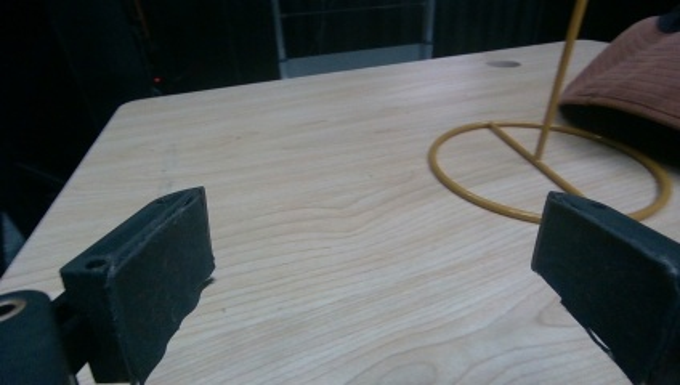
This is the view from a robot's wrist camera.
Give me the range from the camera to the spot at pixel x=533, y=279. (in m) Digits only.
0.173
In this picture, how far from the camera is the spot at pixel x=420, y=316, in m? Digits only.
0.159
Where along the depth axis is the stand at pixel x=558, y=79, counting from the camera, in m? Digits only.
0.240
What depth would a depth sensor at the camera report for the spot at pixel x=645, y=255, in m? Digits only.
0.064
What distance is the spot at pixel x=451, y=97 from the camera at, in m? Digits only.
0.417
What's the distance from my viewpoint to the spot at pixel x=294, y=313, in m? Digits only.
0.165
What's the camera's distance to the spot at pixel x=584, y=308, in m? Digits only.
0.079
